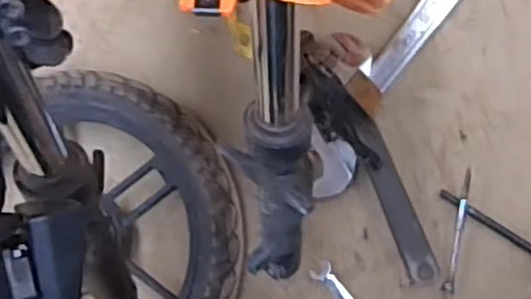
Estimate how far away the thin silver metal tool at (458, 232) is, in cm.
78.6
